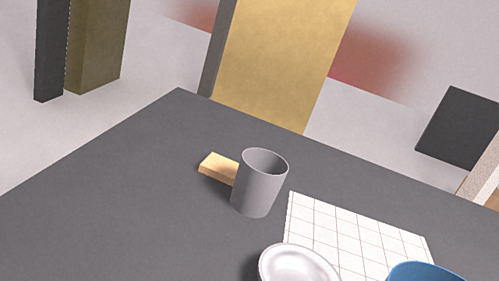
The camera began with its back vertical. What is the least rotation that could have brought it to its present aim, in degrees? 26 deg
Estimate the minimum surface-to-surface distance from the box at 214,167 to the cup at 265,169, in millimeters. 7 mm
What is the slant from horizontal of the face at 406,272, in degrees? 89 deg
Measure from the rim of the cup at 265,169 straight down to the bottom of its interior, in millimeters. 64 mm
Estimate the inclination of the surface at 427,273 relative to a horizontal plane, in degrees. 90 deg
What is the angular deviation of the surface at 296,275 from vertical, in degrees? 90 deg
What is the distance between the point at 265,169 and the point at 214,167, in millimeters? 76 mm
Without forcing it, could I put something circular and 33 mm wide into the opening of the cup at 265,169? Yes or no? yes
